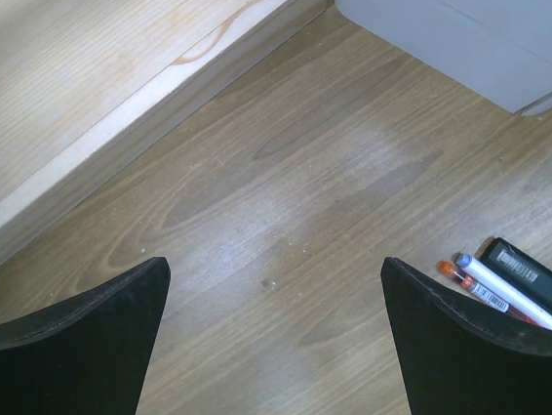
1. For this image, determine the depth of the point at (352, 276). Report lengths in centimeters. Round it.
31 cm
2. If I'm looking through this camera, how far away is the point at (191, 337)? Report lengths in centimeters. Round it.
32 cm
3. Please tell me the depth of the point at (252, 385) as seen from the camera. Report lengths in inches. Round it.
12 in
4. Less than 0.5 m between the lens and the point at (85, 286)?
yes
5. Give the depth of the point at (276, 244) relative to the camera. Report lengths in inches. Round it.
12 in
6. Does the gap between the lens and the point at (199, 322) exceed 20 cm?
yes
